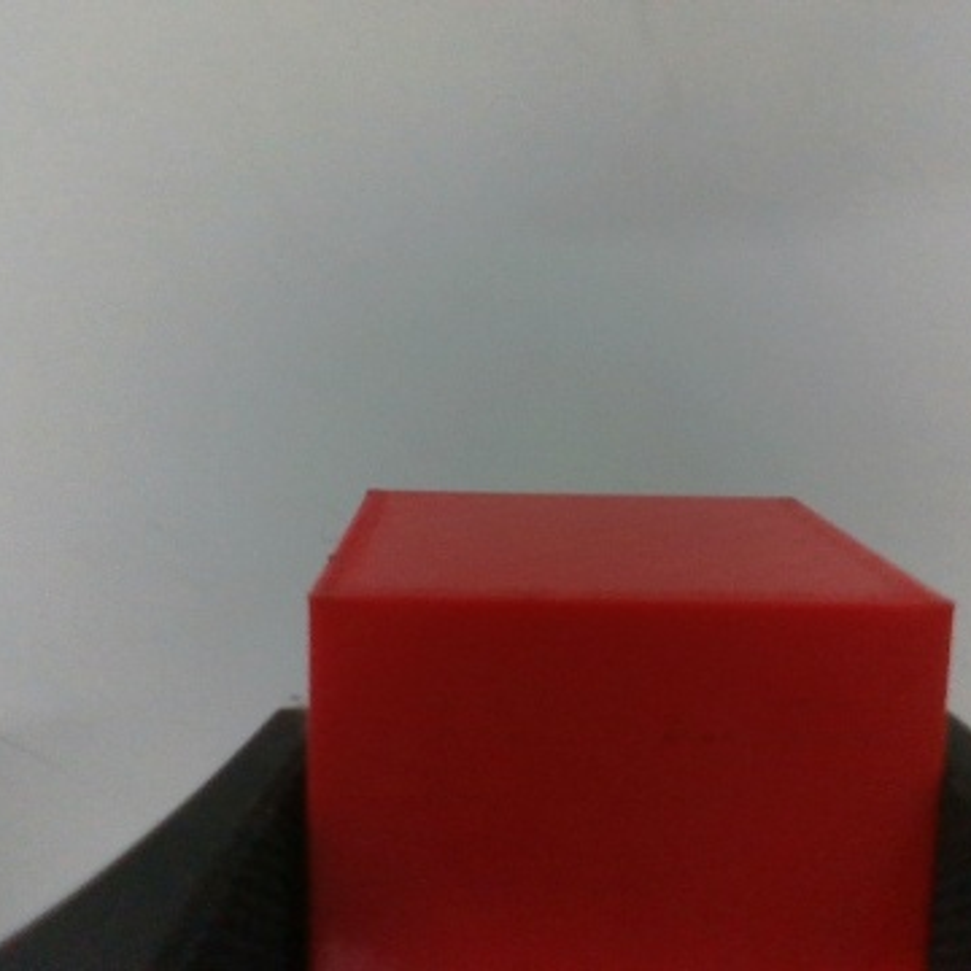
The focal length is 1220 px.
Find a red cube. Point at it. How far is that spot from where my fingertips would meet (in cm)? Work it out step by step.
Where the fingertips would meet: at (602, 808), depth ≈ 11.9 cm
Red cube: at (627, 729), depth ≈ 10.4 cm
Ahead = object depth - fingertip depth = 10.4 - 11.9 = -1.5 cm
Right of the fingertips ≈ 0.1 cm
Down from the fingertips ≈ -1.1 cm
Straight-line distance = sqrt(ahead^2 + right^2 + down^2) = sqrt((-1.5)^2 + 0.1^2 + (-1.1)^2) = 1.9 cm
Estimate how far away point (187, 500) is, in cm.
25.3
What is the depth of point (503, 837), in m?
0.104
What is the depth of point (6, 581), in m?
0.254
